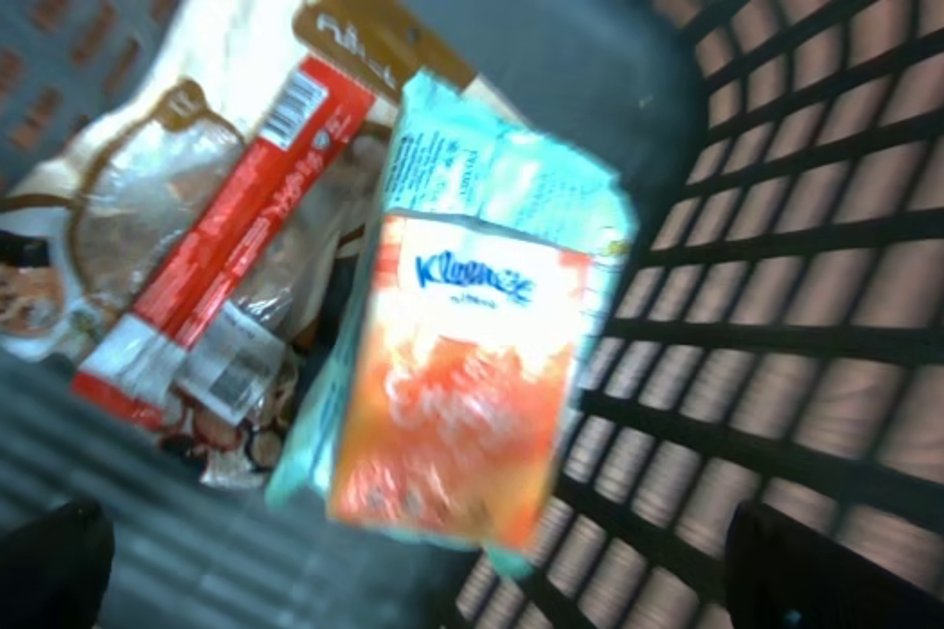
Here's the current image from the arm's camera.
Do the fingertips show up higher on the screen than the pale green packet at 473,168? Nope
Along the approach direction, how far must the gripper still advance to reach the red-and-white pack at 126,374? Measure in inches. 4.3 in
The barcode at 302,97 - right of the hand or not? Nope
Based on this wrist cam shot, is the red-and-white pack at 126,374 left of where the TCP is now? Yep
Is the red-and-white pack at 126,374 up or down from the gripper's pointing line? Down
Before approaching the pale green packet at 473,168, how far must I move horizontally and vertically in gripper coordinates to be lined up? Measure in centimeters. Right 1.6 cm; up 4.5 cm
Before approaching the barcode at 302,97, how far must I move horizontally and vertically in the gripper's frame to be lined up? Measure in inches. Left 1.7 in; up 2.0 in
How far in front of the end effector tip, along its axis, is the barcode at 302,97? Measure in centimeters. 18.4 cm
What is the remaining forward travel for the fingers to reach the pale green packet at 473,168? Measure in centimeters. 6.9 cm
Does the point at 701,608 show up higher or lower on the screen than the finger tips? Lower
